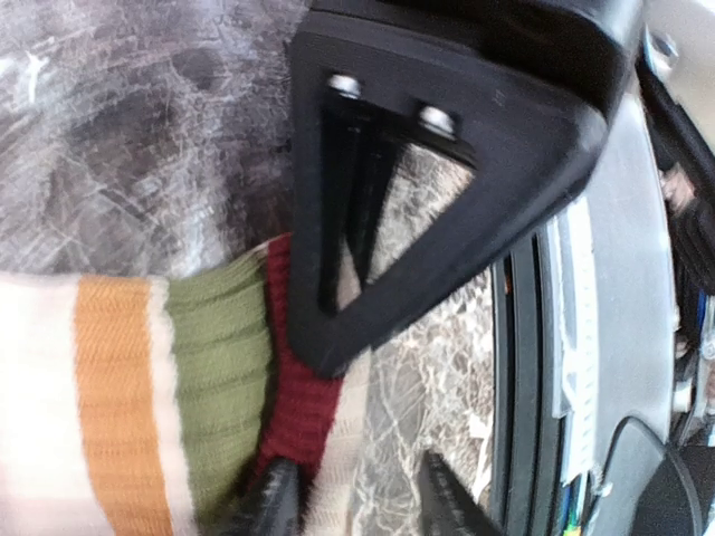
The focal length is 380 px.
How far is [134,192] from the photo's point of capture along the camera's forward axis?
3.44 inches

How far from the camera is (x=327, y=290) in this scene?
90 mm

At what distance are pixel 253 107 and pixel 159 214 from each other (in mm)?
45

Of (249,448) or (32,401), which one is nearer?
(32,401)

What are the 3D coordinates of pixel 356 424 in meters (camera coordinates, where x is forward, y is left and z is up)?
(0.093, -0.002, -0.040)

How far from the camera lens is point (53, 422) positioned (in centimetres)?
6.2

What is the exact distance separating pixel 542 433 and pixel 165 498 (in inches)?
7.42

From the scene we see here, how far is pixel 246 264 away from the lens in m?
0.10

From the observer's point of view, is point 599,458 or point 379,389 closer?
point 379,389

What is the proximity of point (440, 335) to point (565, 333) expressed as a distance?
0.10 meters

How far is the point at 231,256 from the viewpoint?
3.98 inches

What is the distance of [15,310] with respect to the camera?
0.06 metres

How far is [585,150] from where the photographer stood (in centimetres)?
4.7

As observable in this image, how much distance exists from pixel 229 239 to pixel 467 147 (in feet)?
0.23

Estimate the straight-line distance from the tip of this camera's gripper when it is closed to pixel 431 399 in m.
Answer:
0.05

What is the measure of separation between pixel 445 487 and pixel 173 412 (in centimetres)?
6.4

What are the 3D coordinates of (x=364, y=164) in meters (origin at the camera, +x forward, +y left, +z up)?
(0.097, -0.004, 0.027)

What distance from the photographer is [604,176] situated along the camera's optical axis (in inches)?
10.83

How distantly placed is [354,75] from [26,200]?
0.274ft

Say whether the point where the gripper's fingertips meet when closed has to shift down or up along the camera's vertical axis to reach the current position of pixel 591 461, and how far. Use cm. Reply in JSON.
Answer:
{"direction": "down", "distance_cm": 8.5}

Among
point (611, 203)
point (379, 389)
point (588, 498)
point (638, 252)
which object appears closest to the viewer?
point (379, 389)

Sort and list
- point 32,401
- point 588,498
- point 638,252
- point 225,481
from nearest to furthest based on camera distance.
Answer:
point 32,401 < point 225,481 < point 588,498 < point 638,252

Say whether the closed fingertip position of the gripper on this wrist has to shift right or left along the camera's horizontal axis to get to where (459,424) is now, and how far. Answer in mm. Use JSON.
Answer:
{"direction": "right", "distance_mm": 43}

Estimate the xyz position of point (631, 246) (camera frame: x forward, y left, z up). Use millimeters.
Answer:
(302, -275, 23)

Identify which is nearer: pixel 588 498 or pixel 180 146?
pixel 180 146

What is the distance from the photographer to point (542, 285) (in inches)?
7.48

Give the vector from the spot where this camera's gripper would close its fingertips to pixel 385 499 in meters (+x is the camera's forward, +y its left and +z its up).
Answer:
(0.027, -0.011, -0.028)
